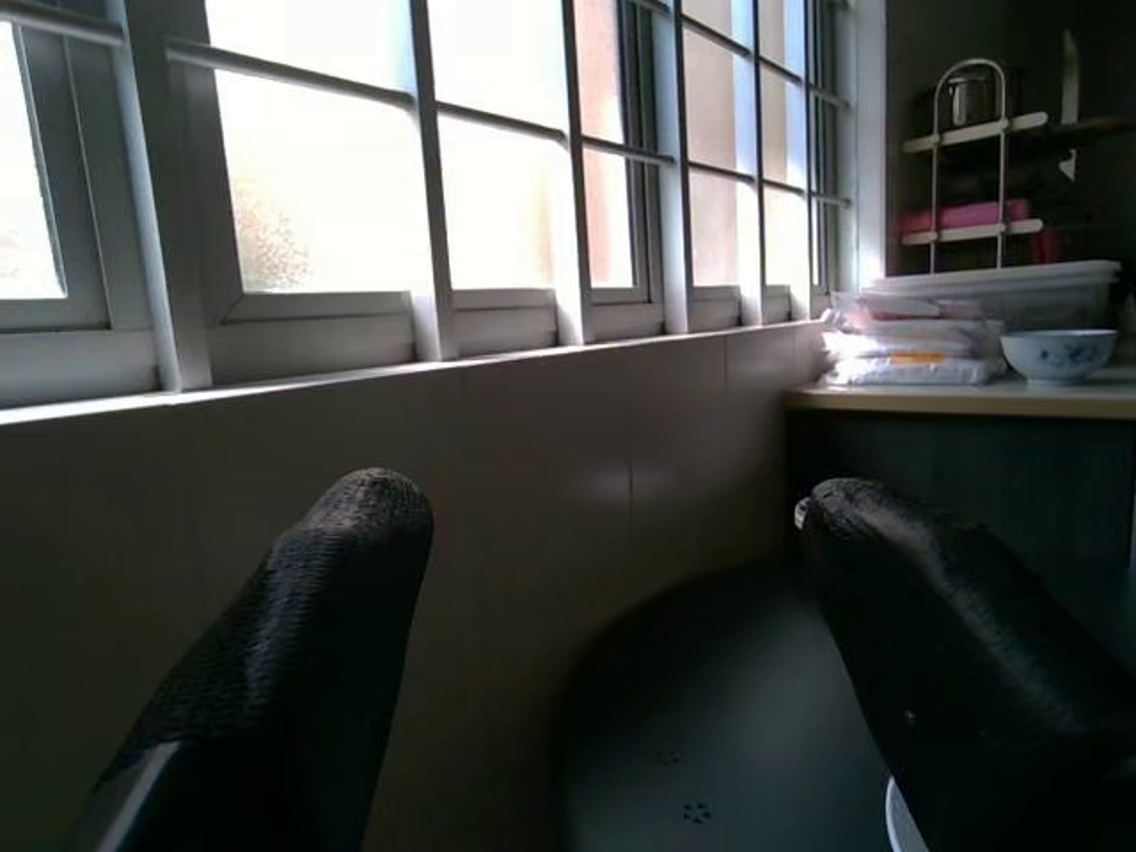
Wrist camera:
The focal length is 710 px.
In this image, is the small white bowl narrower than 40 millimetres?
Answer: no
